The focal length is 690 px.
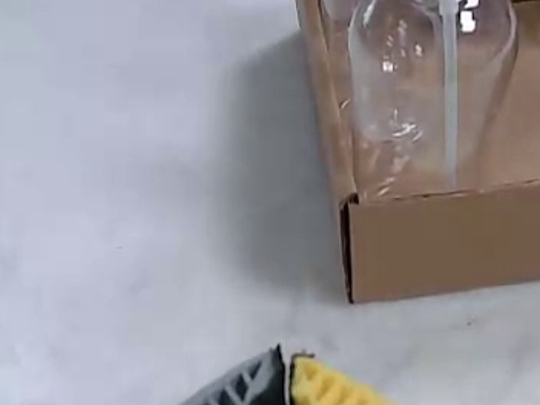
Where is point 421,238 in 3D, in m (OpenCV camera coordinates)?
(0.042, 0.010, 0.191)

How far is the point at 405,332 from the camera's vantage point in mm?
207

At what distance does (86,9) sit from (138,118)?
8.2cm

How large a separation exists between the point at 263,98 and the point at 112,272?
95 mm

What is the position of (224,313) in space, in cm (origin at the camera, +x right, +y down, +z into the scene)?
(-1.4, 3.5, 21.8)

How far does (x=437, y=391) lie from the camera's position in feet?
0.634

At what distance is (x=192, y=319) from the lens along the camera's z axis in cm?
21.8

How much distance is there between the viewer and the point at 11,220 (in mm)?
252

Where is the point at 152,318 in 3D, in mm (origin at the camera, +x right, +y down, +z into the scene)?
(-37, 36, 220)

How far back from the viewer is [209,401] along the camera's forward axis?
0.109 metres

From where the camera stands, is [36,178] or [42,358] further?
[36,178]

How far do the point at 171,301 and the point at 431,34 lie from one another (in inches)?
4.64

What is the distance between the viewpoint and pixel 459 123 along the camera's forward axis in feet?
0.560

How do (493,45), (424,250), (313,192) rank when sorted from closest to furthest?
(493,45), (424,250), (313,192)

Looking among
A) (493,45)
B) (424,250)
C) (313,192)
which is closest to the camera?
(493,45)

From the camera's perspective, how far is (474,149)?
0.181m

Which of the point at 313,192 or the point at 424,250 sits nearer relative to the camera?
the point at 424,250

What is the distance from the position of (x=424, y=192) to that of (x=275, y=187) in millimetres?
76

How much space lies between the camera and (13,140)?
279 millimetres

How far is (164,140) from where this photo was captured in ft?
0.892

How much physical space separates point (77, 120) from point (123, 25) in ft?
0.203

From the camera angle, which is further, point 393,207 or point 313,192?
point 313,192

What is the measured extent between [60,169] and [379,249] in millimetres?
134
